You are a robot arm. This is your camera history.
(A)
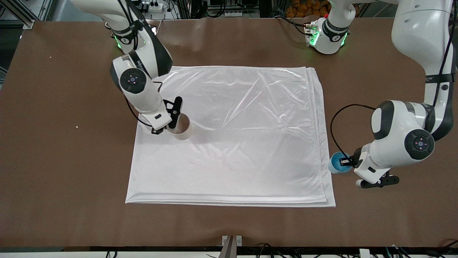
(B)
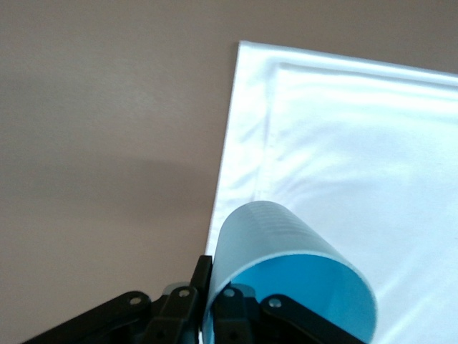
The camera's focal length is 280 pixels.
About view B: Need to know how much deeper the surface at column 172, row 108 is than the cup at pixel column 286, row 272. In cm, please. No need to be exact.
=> approximately 10 cm
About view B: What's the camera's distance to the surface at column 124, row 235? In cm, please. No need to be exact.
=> approximately 32 cm
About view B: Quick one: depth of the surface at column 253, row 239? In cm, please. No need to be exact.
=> approximately 13 cm
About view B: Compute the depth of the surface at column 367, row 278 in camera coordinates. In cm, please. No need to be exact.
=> approximately 33 cm
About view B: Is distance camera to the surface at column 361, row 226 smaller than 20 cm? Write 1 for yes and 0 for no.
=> 0
